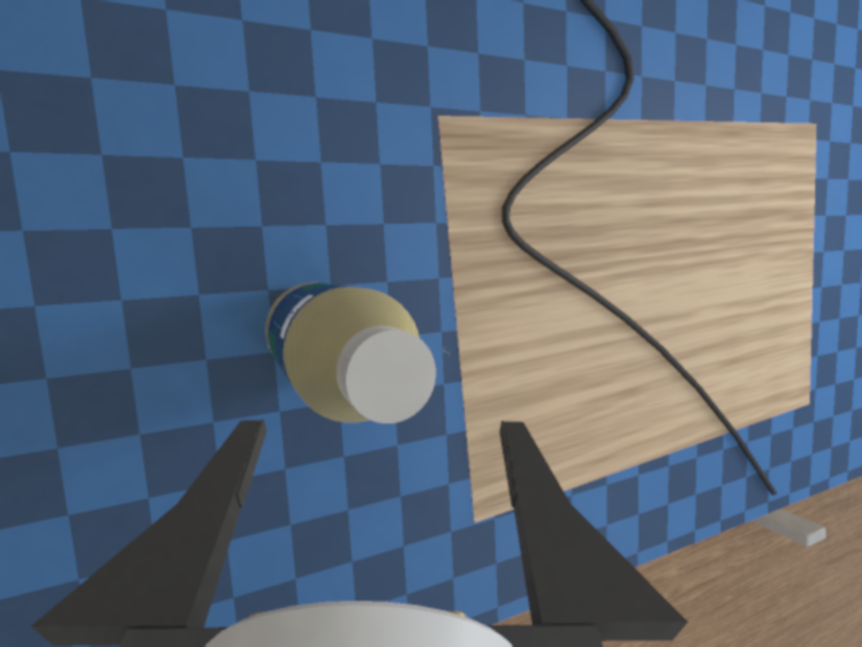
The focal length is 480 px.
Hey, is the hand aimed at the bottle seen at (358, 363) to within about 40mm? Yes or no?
Yes.
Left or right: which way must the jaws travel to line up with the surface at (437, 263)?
Right.
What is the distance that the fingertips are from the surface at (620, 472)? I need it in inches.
11.8in.
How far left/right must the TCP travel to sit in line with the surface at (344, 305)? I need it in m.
0.017m to the left.
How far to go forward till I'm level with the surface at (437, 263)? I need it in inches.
6.4in.
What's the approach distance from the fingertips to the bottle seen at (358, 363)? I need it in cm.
1.2cm.
